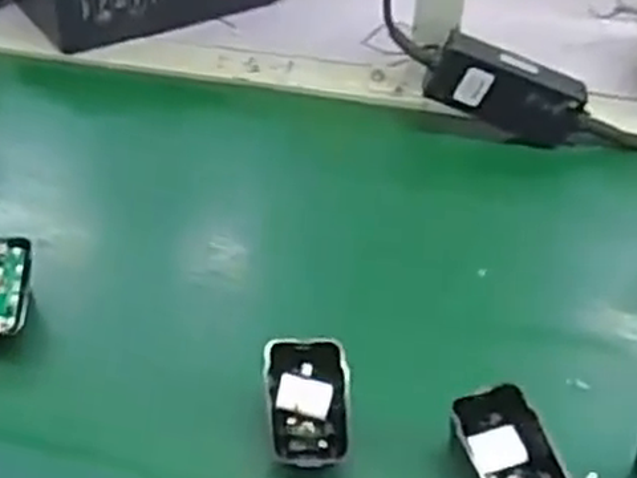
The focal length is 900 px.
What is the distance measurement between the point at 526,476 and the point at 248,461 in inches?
7.60

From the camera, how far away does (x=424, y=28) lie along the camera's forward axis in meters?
0.722

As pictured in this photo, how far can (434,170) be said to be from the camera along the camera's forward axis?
80.7 centimetres

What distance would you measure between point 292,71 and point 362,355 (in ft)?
0.842

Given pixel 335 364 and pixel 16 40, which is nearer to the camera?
pixel 335 364

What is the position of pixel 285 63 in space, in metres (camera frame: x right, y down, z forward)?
(-0.030, -0.159, 0.809)

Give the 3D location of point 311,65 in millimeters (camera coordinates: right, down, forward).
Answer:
(-7, -156, 808)

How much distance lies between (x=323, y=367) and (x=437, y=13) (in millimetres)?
336

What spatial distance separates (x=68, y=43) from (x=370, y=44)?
279 mm

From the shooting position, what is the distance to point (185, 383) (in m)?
0.622

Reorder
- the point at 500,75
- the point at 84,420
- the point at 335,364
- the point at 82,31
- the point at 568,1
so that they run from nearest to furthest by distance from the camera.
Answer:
the point at 335,364 < the point at 84,420 < the point at 500,75 < the point at 82,31 < the point at 568,1

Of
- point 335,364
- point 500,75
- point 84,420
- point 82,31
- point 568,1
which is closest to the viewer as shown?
point 335,364

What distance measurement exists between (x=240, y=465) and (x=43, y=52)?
446mm

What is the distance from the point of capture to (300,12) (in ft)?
2.911

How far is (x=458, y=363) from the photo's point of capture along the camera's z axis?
29.80 inches

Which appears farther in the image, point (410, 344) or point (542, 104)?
point (410, 344)

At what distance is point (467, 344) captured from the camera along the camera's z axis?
78.3 centimetres

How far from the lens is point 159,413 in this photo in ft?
1.983

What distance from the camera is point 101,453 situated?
0.587 m

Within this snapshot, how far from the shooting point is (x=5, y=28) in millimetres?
855

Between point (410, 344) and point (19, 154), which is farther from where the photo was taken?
point (19, 154)

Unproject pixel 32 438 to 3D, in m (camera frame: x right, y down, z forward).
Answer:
(-0.185, 0.130, 0.570)

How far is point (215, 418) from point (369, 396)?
14.6cm
